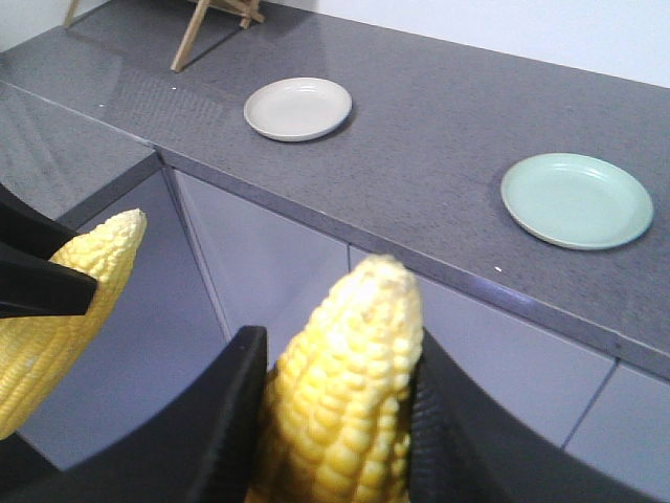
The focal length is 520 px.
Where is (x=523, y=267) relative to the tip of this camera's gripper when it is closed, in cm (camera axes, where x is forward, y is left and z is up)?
(55.4, -24.4, -1.3)

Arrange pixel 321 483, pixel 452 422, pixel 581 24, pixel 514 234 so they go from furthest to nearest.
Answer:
pixel 581 24 → pixel 514 234 → pixel 321 483 → pixel 452 422

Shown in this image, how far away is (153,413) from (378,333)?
1.310m

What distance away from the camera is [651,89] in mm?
946

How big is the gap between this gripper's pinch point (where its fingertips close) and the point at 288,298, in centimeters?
92.7

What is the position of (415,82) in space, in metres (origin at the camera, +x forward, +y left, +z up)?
(1.017, -0.156, 0.297)

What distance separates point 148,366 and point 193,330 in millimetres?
139

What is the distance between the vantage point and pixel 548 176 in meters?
0.784

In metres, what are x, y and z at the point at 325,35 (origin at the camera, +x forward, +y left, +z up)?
(1.184, 0.022, 0.452)

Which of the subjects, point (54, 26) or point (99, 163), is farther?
point (54, 26)

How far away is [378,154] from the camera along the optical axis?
2.834ft

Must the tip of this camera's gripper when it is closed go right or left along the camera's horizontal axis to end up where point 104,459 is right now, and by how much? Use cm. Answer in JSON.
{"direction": "left", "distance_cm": 2.9}

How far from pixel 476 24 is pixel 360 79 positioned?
0.271 m

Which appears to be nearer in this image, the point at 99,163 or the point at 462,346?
the point at 462,346

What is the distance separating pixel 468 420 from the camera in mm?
80

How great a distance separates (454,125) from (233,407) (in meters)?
0.878

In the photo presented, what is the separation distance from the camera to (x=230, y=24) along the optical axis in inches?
48.98

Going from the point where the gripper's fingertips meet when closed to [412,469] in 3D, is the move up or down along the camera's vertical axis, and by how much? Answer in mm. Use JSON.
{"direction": "down", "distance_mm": 18}

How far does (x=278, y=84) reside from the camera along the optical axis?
100.0 centimetres

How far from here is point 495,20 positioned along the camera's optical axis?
1.048 meters

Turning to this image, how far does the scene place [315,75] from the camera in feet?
3.467

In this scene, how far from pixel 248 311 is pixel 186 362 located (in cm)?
24.8

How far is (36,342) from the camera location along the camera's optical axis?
27.5 cm

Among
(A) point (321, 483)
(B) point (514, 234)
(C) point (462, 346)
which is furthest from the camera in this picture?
(C) point (462, 346)

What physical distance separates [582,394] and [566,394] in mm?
23

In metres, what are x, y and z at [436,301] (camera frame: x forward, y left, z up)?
(0.764, -0.148, -0.099)

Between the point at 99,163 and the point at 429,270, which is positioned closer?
the point at 429,270
